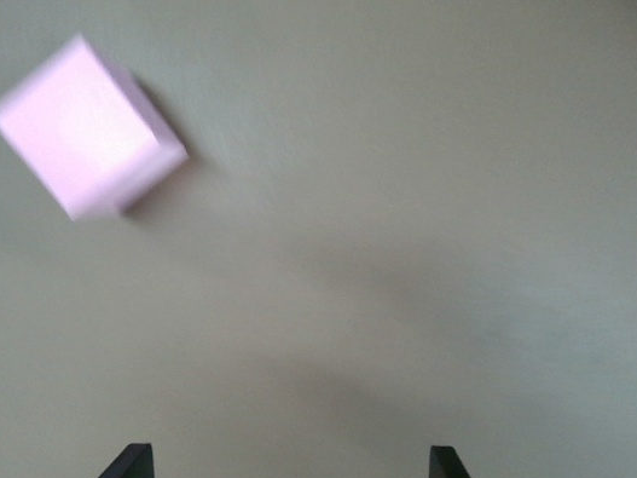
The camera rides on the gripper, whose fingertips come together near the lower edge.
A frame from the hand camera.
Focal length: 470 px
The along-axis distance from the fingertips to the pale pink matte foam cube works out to 87 millimeters.
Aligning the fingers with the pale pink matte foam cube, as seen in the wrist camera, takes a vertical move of 145 millimeters up.
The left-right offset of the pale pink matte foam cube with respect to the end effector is 113 millimeters left.
